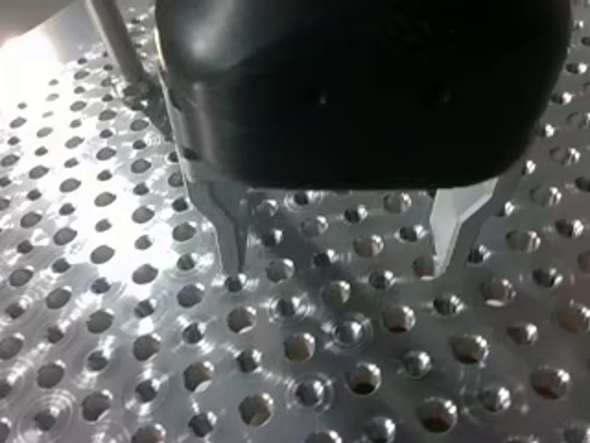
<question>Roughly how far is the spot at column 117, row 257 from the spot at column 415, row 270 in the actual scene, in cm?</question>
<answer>9.9 centimeters</answer>
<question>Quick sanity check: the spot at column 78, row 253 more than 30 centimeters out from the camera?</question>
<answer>No</answer>
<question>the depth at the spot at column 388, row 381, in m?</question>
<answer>0.141 meters</answer>
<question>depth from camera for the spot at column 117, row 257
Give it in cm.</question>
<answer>18.9 centimeters</answer>
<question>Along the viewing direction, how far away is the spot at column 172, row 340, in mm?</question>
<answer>162 millimeters</answer>
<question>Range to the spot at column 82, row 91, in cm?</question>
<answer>26.9 centimeters</answer>
